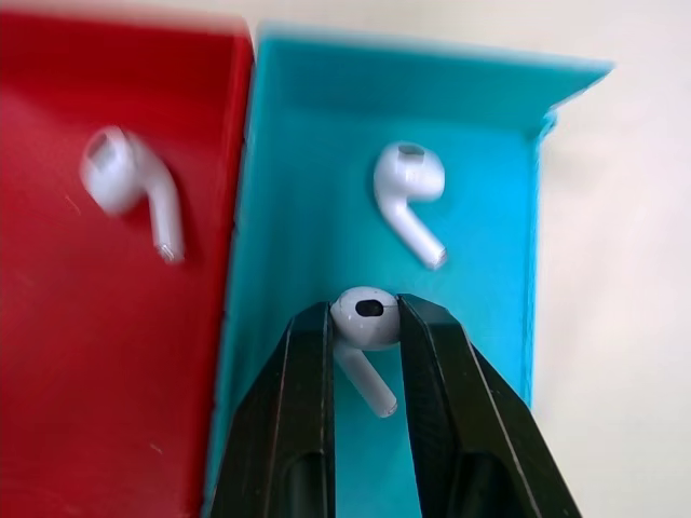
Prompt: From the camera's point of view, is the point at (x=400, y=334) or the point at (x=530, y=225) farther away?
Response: The point at (x=530, y=225), I'd say.

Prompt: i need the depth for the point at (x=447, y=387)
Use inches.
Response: 2.6 inches from the camera.

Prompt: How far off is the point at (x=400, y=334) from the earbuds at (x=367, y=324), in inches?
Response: 0.3 inches

